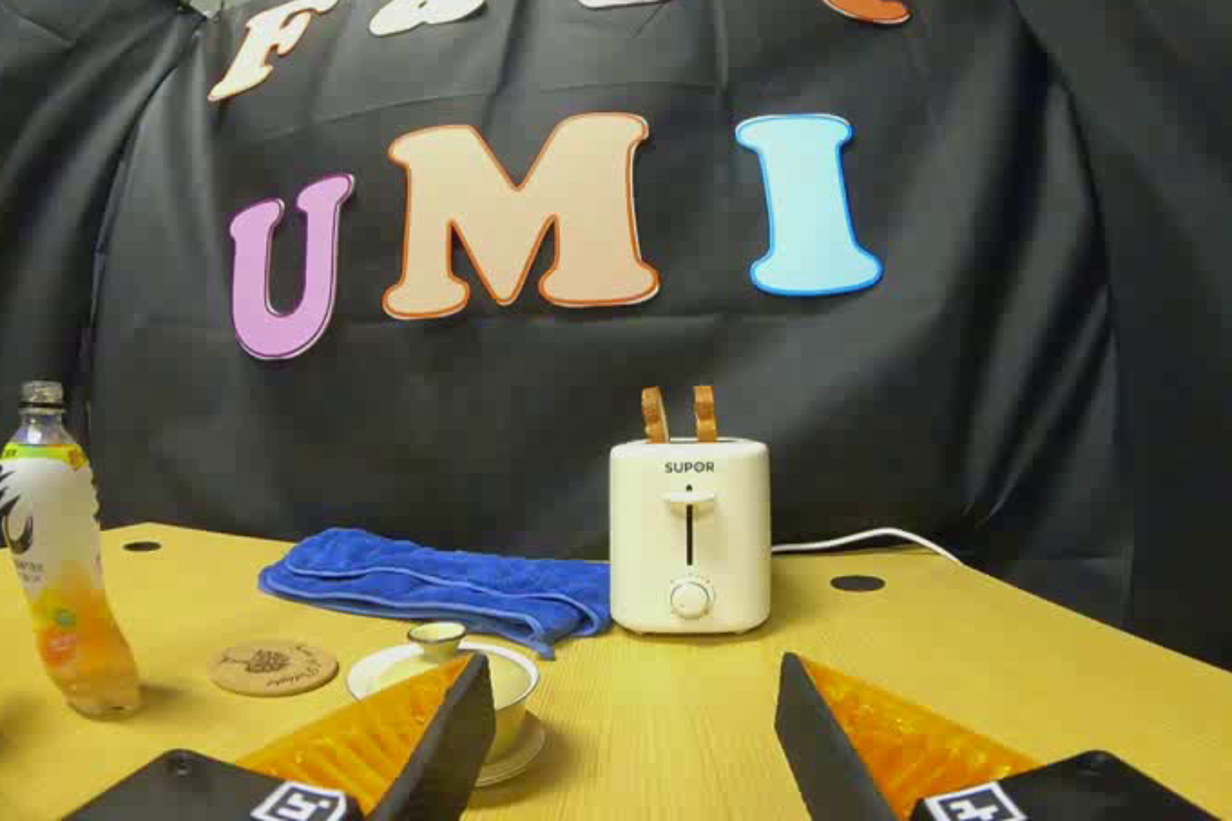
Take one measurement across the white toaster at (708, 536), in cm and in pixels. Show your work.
Physical span ≈ 12.9 cm
Endpoints: (611, 536), (770, 536)
Span in pixels = 770 − 611 = 159 px
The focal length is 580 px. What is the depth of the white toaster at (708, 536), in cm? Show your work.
Distance from the camera = focal length × physical span ÷ span in pixels = 580 × 12.9 ÷ 159 = 47.1 cm
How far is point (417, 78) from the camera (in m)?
0.790
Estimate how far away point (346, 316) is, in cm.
80.2
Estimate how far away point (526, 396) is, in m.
0.795
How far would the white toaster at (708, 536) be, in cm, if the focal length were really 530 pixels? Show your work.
Distance from the camera = focal length × physical span ÷ span in pixels = 530 × 12.9 ÷ 159 = 43.0 cm
